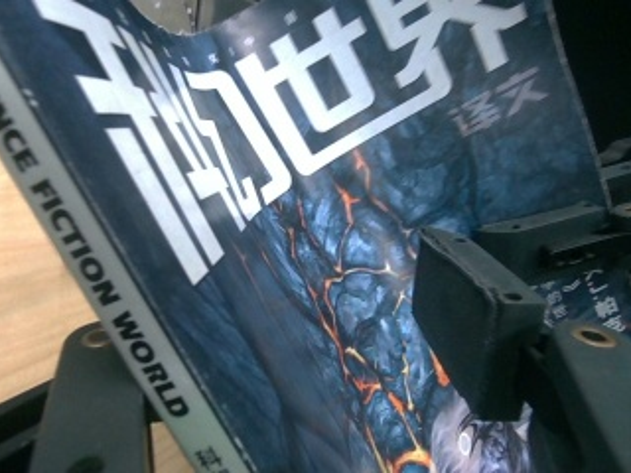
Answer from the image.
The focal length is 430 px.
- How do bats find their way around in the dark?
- Many bats use echolocation, making high-pitched calls and listening for the echoes.
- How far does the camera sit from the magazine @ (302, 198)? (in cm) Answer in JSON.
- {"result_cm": 15.9}
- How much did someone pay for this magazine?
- I can't tell from the photo what was paid for it.
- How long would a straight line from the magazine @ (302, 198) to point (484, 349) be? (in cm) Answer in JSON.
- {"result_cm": 9.3}
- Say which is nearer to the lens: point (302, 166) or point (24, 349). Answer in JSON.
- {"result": "point (302, 166)"}
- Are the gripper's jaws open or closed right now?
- They look open
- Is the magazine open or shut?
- Shut
